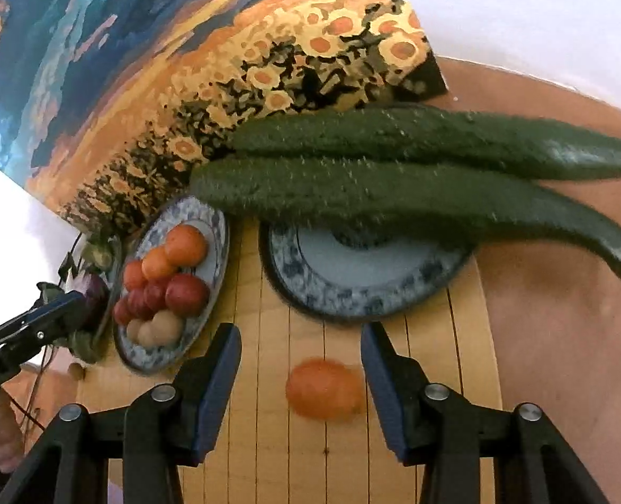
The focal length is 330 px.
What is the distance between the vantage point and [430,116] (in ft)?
0.445

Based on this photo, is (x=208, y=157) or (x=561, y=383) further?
(x=208, y=157)

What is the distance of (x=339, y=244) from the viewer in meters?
0.191

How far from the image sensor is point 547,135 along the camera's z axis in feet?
0.333

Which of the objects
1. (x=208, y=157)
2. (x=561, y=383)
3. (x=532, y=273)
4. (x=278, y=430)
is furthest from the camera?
(x=208, y=157)

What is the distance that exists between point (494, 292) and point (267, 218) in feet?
0.434

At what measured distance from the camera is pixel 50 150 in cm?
26.1

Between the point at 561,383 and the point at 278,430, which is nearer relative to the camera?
the point at 561,383

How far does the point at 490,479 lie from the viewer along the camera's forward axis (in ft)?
0.323

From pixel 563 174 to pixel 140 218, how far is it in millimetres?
407

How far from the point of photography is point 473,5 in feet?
0.466

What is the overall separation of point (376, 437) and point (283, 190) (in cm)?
13.3

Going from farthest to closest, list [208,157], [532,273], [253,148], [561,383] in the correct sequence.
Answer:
[208,157]
[253,148]
[532,273]
[561,383]

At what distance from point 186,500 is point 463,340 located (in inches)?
8.45

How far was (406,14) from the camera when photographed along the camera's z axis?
156mm

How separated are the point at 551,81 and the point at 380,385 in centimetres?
22.2

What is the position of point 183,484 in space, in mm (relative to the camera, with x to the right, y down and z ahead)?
(-91, 171, 180)

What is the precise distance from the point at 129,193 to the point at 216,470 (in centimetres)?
29.4

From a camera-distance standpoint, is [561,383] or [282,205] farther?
[282,205]

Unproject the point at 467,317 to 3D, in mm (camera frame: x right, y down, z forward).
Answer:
(74, 31, 138)

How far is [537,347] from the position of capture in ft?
0.383

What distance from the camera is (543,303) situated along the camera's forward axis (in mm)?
123

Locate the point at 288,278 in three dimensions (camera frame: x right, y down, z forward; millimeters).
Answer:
(-13, 16, 193)
